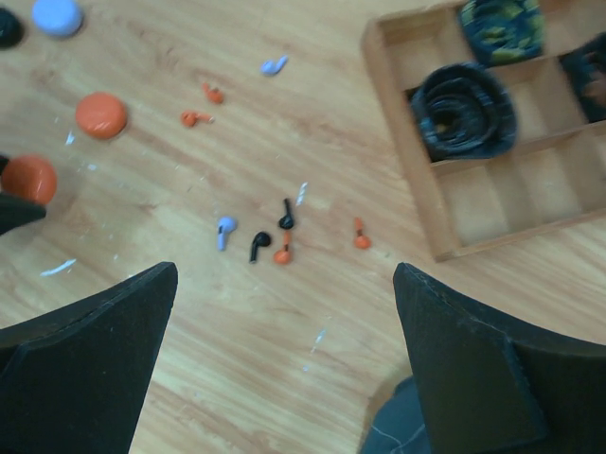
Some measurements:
[request] Were the black earbud near (261, 240) swapped with the orange disc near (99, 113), would the black earbud near (261, 240) move toward the left side of the frame?
[reply] Yes.
[request] Would the orange disc have to move rightward in the picture to reach its centre?
[reply] Yes.
[request] Numbering them 1 and 2 from the left in this photo, which gets number 1, the small orange earbud near (363, 241) or the black earbud near (261, 240)?
[reply] The black earbud.
